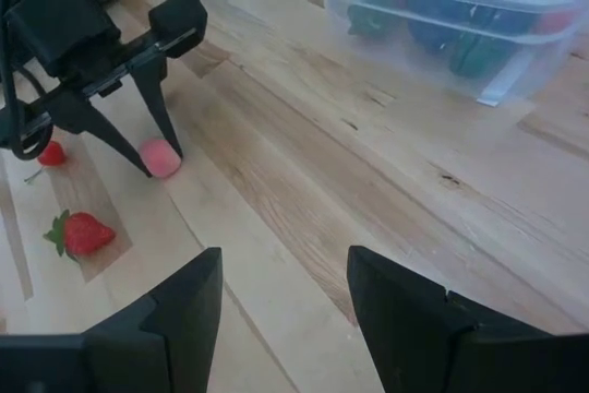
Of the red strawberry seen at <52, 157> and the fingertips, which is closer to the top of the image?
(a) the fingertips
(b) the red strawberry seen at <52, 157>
(b) the red strawberry seen at <52, 157>
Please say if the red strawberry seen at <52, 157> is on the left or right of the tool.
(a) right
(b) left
(b) left
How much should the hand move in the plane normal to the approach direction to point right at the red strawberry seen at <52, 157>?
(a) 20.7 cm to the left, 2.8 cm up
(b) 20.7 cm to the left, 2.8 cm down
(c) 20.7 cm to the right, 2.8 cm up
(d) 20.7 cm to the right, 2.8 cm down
(b) 20.7 cm to the left, 2.8 cm down
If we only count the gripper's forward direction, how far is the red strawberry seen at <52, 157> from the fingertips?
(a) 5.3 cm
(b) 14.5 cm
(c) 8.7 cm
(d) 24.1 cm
(d) 24.1 cm
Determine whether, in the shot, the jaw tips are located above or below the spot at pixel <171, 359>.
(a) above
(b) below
(a) above
